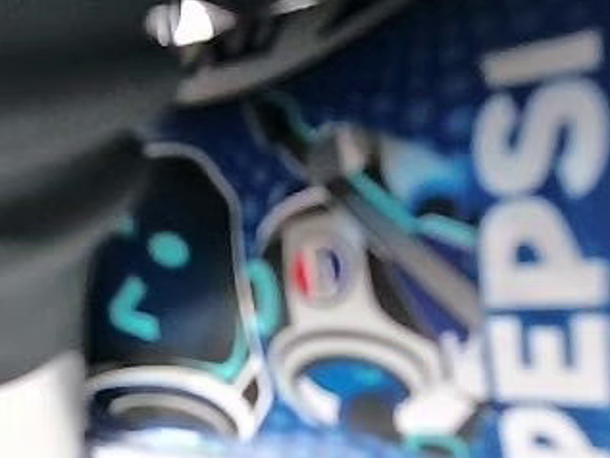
<question>Estimate the distance between the camera and the point at (356, 343).</question>
<answer>about 7.7 centimeters</answer>
<question>What's the camera's distance to the point at (522, 372)?</question>
<answer>about 7.1 centimeters</answer>
<question>From this vantage point, how far off is the point at (416, 212)?</question>
<answer>about 7.1 centimeters</answer>
<question>camera to the point at (158, 306) distance pls</question>
<answer>about 9.0 centimeters</answer>
<question>In this photo, does the point at (291, 337) lie less than 4 centimeters from the point the shot was taken from?</question>
<answer>no</answer>
<question>Distance of the point at (262, 401) from the lens?</question>
<answer>about 8.7 centimeters</answer>
<question>Depth reading at the point at (52, 168)?</question>
<answer>about 7.4 centimeters</answer>
